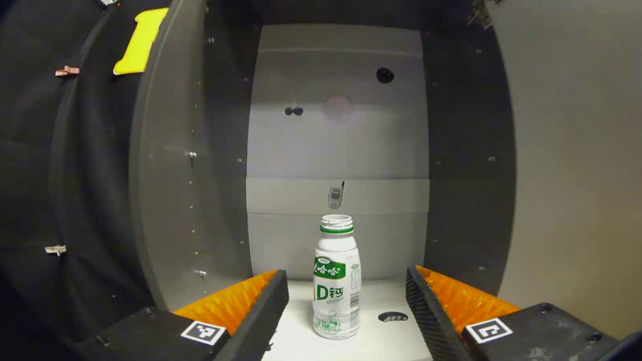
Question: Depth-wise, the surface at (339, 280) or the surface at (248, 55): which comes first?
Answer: The surface at (339, 280).

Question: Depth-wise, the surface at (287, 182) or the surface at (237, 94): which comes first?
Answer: The surface at (237, 94).

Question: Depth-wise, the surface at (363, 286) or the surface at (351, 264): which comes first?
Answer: The surface at (351, 264).

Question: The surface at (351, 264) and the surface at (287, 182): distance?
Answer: 231 mm.

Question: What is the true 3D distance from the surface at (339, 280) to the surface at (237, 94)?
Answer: 354 mm.

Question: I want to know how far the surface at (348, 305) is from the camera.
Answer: 279 mm.

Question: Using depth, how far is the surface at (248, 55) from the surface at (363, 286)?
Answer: 542 mm.

